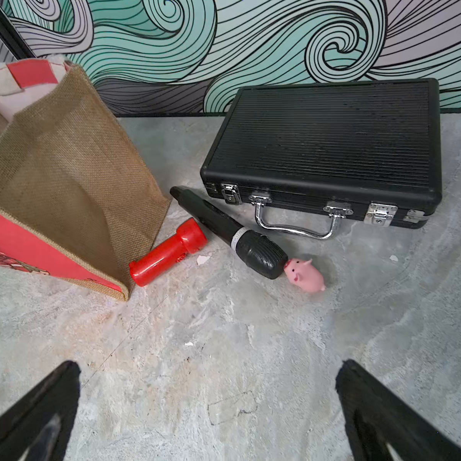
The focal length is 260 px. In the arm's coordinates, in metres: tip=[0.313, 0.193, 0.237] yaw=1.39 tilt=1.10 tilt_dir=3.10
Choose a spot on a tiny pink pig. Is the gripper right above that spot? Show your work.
Tiny pink pig: at (304, 276)
Going straight down, the gripper lands at: (261, 409)
Error right in the image ≈ 0.068 m
Error up in the image ≈ 0.120 m
Image right, in the arm's axes = (cos(yaw), sin(yaw)) = (cos(1.39), sin(1.39)) = (0.180, 0.984)
Image up, in the arm's axes = (-sin(yaw), cos(yaw)) = (-0.984, 0.180)
Move = error right · image right + error up · image up = 0.068 · (0.180, 0.984) + 0.120 · (-0.984, 0.180) = (-0.106, 0.089) m
Target = tip + move = (0.313, 0.193) + (-0.106, 0.089) = (0.207, 0.282) m
Distance to move = √((-0.106)² + 0.089²) = 0.138 m
Lined up (within 0.02 m)? 0.138 ≥ 0.02, so no
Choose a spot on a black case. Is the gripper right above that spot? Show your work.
Black case: at (319, 143)
Going straight down, the gripper lands at: (261, 409)
Error right in the image ≈ 0.122 m
Error up in the image ≈ 0.287 m
Image right, in the arm's axes = (cos(yaw), sin(yaw)) = (cos(1.39), sin(1.39)) = (0.180, 0.984)
Image up, in the arm's axes = (-sin(yaw), cos(yaw)) = (-0.984, 0.180)
Move = error right · image right + error up · image up = 0.122 · (0.180, 0.984) + 0.287 · (-0.984, 0.180) = (-0.260, 0.172) m
Target = tip + move = (0.313, 0.193) + (-0.260, 0.172) = (0.053, 0.365) m
Distance to move = √((-0.260)² + 0.172²) = 0.312 m
Lined up (within 0.02 m)? 0.312 ≥ 0.02, so no
